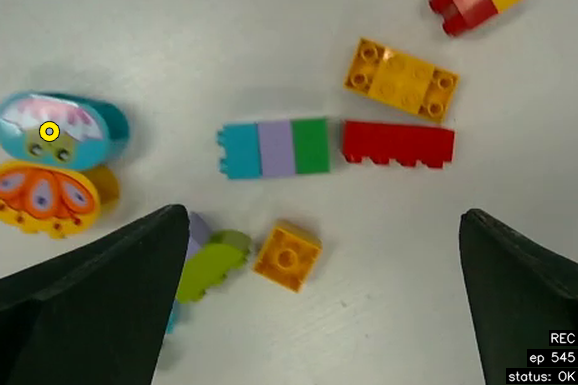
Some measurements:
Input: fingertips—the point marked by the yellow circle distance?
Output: 19.4 cm
